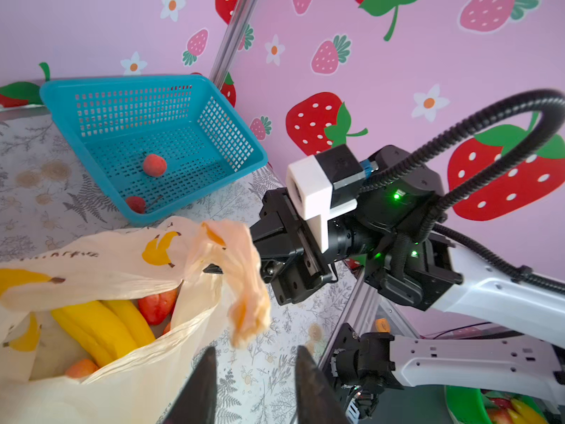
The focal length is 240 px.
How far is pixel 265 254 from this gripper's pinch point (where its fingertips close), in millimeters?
118

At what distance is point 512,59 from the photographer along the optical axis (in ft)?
1.513

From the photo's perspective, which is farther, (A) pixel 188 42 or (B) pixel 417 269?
(A) pixel 188 42

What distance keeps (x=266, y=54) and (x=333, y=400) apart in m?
0.755

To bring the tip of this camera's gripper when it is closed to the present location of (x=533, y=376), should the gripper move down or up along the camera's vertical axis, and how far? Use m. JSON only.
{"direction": "down", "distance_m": 0.136}

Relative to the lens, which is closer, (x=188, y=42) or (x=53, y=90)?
(x=53, y=90)

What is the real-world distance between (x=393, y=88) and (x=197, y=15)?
479 millimetres

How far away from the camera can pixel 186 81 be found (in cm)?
54.0

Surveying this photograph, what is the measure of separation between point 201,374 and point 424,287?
249 millimetres

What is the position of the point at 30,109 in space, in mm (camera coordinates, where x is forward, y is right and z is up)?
(404, -475, 181)

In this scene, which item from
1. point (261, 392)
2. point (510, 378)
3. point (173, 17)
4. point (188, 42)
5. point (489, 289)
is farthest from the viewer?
point (188, 42)

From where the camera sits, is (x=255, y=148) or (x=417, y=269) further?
(x=255, y=148)

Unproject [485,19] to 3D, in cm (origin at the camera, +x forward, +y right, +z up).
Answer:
(45.8, 33.9, 30.4)

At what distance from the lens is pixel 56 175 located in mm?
374

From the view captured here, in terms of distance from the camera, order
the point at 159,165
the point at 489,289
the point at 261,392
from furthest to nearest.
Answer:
1. the point at 159,165
2. the point at 261,392
3. the point at 489,289

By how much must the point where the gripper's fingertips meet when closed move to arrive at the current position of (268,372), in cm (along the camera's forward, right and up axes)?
(34.7, -1.7, -23.0)

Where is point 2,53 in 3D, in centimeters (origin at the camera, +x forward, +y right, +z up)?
(34.0, -44.5, 23.7)

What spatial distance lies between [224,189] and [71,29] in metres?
0.387

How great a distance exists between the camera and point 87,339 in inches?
9.51

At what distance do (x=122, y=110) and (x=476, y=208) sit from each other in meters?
0.774

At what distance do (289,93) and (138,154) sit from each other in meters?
0.422

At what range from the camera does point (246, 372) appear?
414 mm

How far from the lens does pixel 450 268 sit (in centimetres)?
24.2

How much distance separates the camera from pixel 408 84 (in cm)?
54.1

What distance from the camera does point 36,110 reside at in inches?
16.07

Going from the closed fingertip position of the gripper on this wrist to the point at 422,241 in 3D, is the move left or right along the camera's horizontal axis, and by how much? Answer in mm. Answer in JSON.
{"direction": "right", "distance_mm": 142}

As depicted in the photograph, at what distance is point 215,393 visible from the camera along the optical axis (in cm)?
8.0
